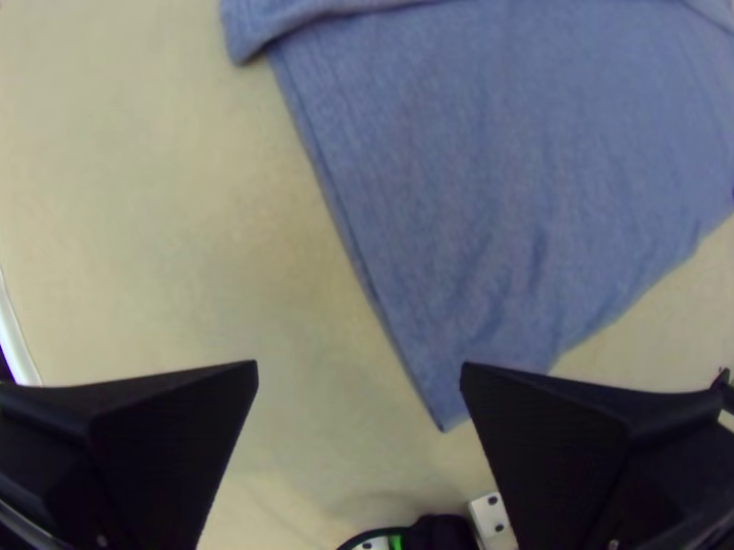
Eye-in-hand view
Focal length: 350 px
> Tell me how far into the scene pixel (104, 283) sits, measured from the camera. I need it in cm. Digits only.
17.3
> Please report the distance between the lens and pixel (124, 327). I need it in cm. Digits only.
17.7
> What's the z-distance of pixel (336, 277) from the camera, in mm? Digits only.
183
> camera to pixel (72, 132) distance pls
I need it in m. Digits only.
0.159
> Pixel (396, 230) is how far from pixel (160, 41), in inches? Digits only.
7.6
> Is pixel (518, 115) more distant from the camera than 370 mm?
Nope.
